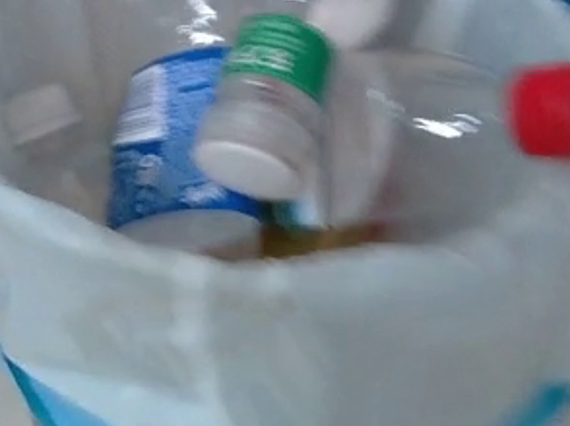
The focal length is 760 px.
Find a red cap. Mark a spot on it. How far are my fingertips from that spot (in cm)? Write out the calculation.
Where the fingertips would meet: at (278, 380), depth ≈ 9.4 cm
Red cap: at (553, 97), depth ≈ 23.8 cm
Forward = object depth - fingertip depth = 23.8 - 9.4 = 14.4 cm
Right of the fingertips ≈ 8.8 cm
Down from the fingertips ≈ -3.7 cm
Distance = √(forward² + right² + down²) = √(14.4² + 8.8² + (-3.7)²) = 17.3 cm
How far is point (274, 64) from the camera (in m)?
0.275
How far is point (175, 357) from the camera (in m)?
0.216
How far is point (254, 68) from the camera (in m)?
0.274
